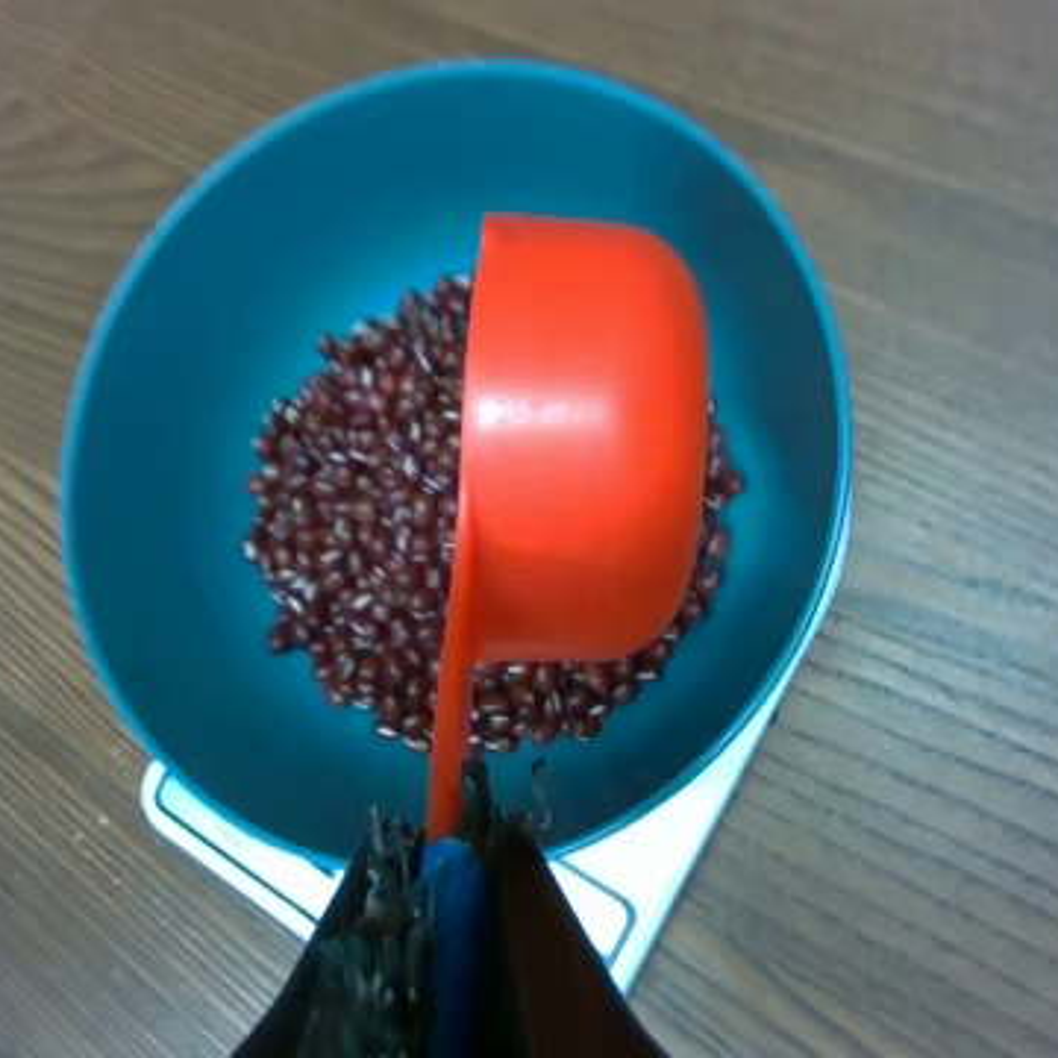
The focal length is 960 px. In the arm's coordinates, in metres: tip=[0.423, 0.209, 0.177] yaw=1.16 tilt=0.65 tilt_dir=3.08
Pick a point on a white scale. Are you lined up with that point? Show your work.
White scale: pixel (624, 871)
Where the gripper would land if it went straight down: (602, 790)
Gap right in the picture: about -0.004 m
Gap up in the picture: about -0.026 m
Picture right, in the arm's axes = (cos(yaw), sin(yaw)) = (cos(1.16), sin(1.16)) = (0.399, 0.917)
Picture up, in the arm's axes = (-sin(yaw), cos(yaw)) = (-0.917, 0.399)
Move = gap right * picture right + gap up * picture up = -0.004 * (0.399, 0.917) + (-0.026) * (-0.917, 0.399) = (0.022, -0.014) m
Target = tip + move = (0.423, 0.209) + (0.022, -0.014) = (0.445, 0.195) m
Length of the move = sqrt(0.022^2 + (-0.014)^2) = 0.026 m
Lined up (within 0.02 m)? 0.026 >= 0.02, so no
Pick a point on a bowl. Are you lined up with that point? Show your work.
Bowl: pixel (324, 221)
Where the gripper would land if it went straight down: (602, 790)
Gap right in the picture: about -0.069 m
Gap up in the picture: about 0.135 m
Picture right, in the arm's axes = (cos(yaw), sin(yaw)) = (cos(1.16), sin(1.16)) = (0.399, 0.917)
Picture up, in the arm's axes = (-sin(yaw), cos(yaw)) = (-0.917, 0.399)
Move = gap right * picture right + gap up * picture up = -0.069 * (0.399, 0.917) + 0.135 * (-0.917, 0.399) = (-0.151, -0.009) m
Target = tip + move = (0.423, 0.209) + (-0.151, -0.009) = (0.272, 0.200) m
Length of the move = sqrt((-0.151)^2 + (-0.009)^2) = 0.151 m
Lined up (within 0.02 m)? 0.151 >= 0.02, so no
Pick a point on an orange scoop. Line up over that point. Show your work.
Orange scoop: pixel (586, 348)
Where the gripper would land if it went straight down: (602, 790)
Gap right in the picture: about 0.011 m
Gap up in the picture: about 0.057 m
Picture right, in the arm's axes = (cos(yaw), sin(yaw)) = (cos(1.16), sin(1.16)) = (0.399, 0.917)
Picture up, in the arm's axes = (-sin(yaw), cos(yaw)) = (-0.917, 0.399)
Move = gap right * picture right + gap up * picture up = 0.011 * (0.399, 0.917) + 0.057 * (-0.917, 0.399) = (-0.048, 0.033) m
Target = tip + move = (0.423, 0.209) + (-0.048, 0.033) = (0.375, 0.242) m
Length of the move = sqrt((-0.048)^2 + 0.033^2) = 0.058 m
Lined up already (within 0.02 m)? 0.058 >= 0.02, so no
